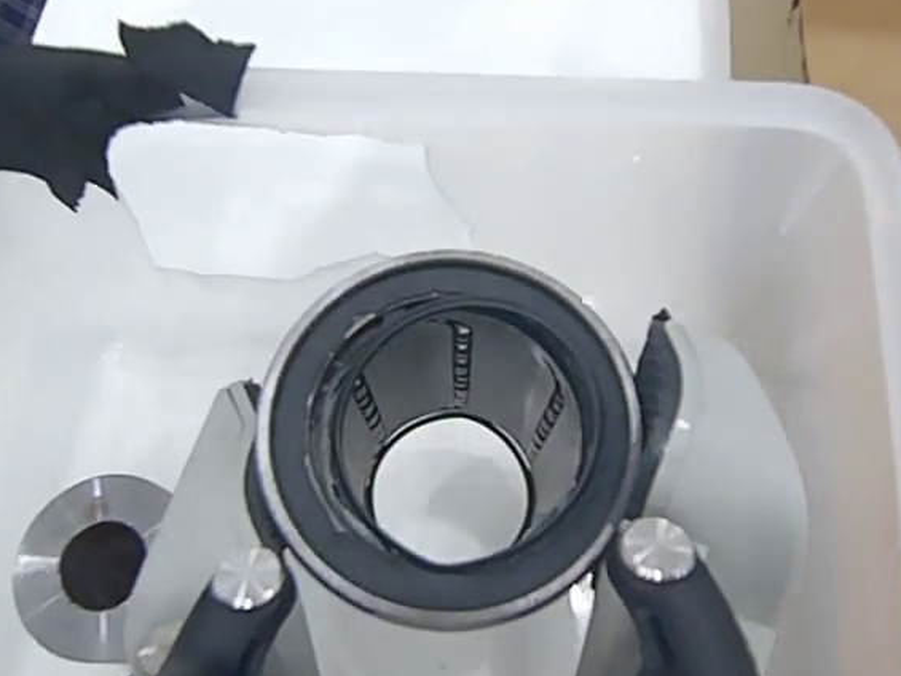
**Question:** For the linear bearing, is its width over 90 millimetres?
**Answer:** No

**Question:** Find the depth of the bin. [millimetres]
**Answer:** 133 millimetres

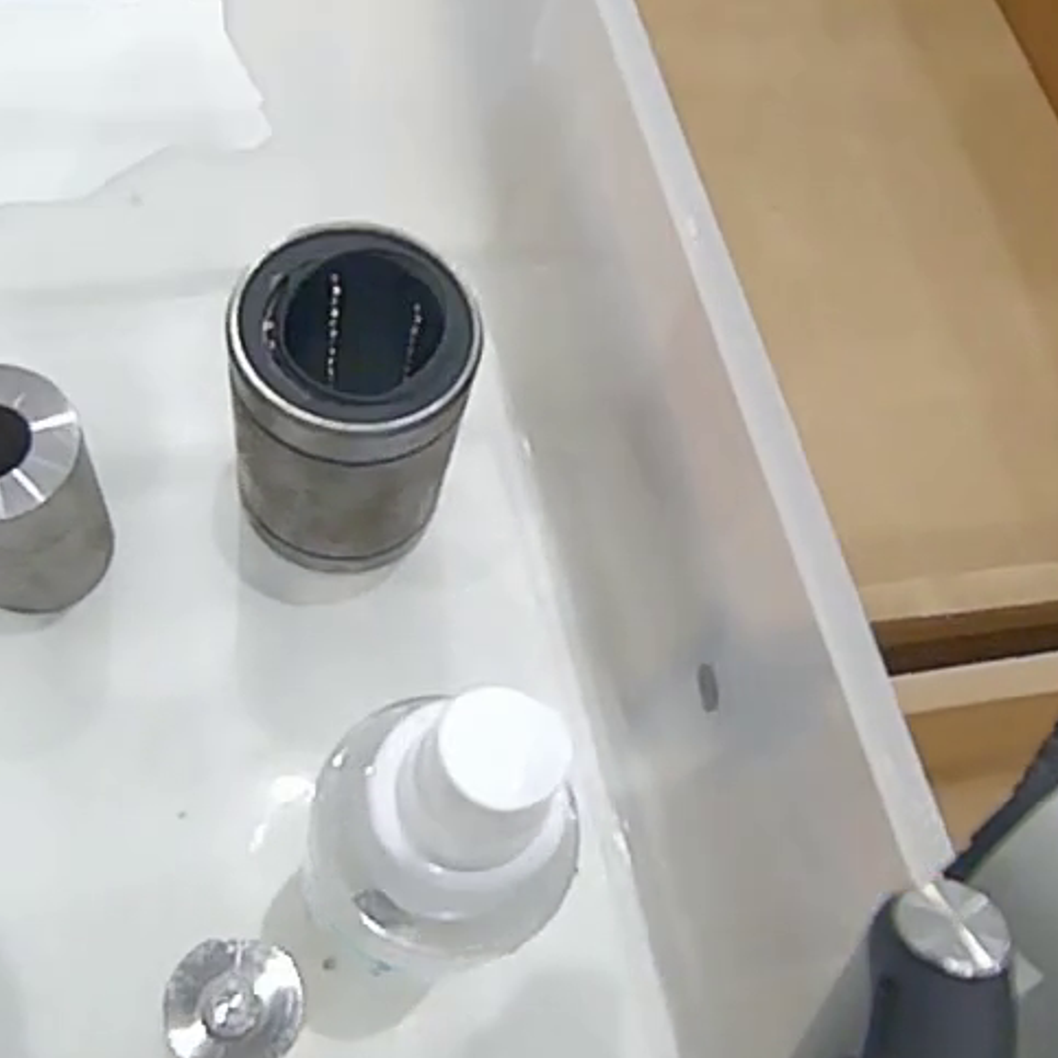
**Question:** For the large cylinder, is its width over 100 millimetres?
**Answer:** No

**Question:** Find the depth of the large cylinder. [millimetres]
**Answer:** 205 millimetres

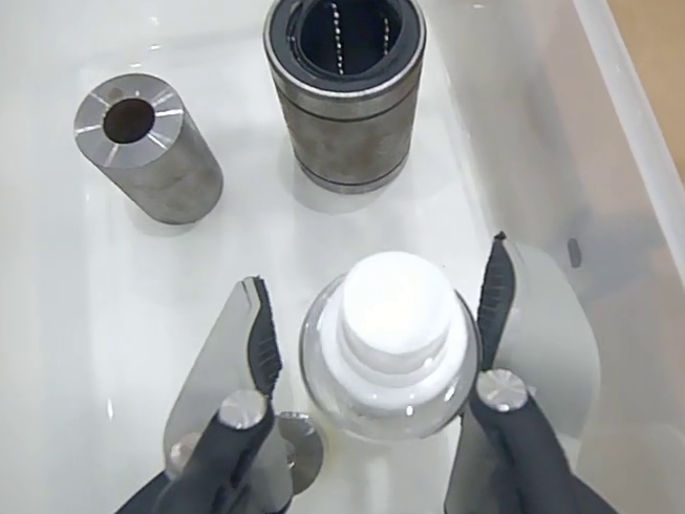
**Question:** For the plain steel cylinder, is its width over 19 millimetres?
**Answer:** Yes

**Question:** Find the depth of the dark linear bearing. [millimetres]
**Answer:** 153 millimetres

